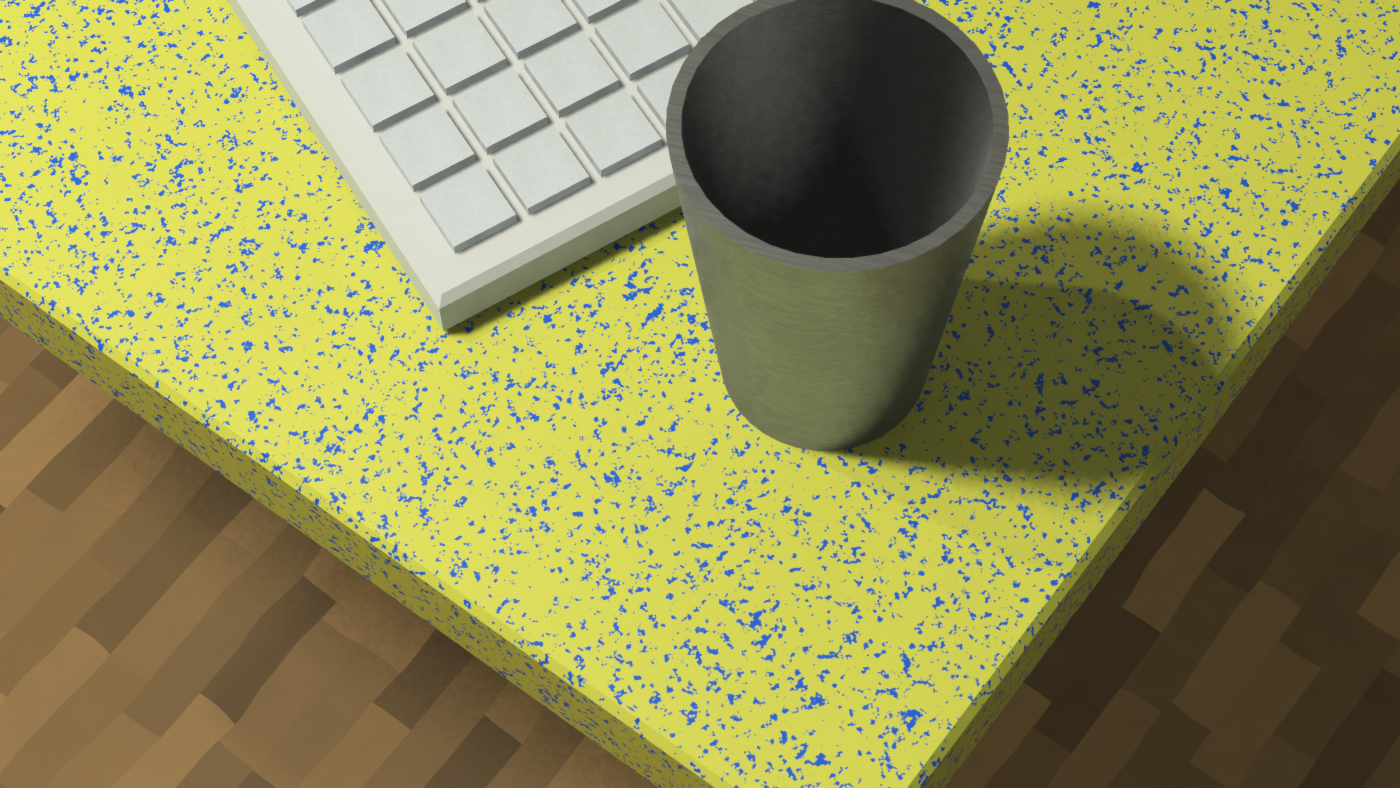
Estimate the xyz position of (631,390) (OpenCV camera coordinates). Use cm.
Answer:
(-1.5, -0.1, 61.1)

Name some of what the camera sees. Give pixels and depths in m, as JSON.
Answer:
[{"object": "cup", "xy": [833, 179], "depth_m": 0.592}]

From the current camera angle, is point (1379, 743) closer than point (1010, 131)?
No

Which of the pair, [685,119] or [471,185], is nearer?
[685,119]

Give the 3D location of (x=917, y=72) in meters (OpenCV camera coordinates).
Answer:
(0.044, -0.065, 0.554)

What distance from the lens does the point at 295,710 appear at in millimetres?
1300

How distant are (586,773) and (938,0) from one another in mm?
689

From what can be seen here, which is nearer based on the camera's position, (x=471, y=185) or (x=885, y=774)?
(x=885, y=774)

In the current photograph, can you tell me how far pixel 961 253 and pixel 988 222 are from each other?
0.321 feet

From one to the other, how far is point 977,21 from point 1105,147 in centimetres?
4.6

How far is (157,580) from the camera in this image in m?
1.332

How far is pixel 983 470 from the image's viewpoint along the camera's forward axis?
60.0cm

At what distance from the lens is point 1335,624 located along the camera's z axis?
131.3cm

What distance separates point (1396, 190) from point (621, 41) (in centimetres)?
88.0

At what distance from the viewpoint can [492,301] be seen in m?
0.618

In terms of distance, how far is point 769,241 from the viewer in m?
0.605

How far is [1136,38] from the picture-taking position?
2.144 ft

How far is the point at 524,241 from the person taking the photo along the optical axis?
613 millimetres
